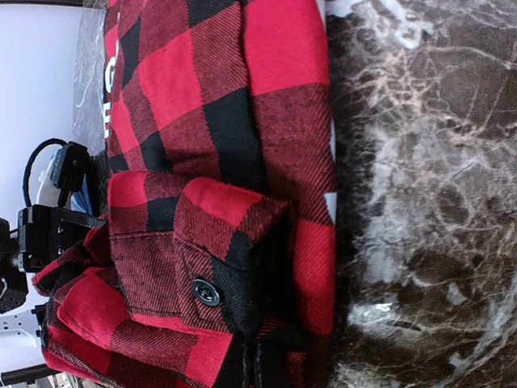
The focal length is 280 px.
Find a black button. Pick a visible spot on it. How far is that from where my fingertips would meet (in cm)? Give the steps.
Where the fingertips would meet: pixel (252, 335), depth ≈ 9.4 cm
Black button: pixel (206, 292), depth ≈ 8.8 cm
Forward = object depth − fingertip depth = 8.8 − 9.4 = -0.6 cm
Right of the fingertips ≈ -1.5 cm
Down from the fingertips ≈ -1.9 cm
Distance = √(forward² + right² + down²) = √((-0.6)² + (-1.5)² + (-1.9)²) = 2.5 cm
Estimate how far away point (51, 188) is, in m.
0.253
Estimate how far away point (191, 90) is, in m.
0.105
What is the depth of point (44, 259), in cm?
21.6
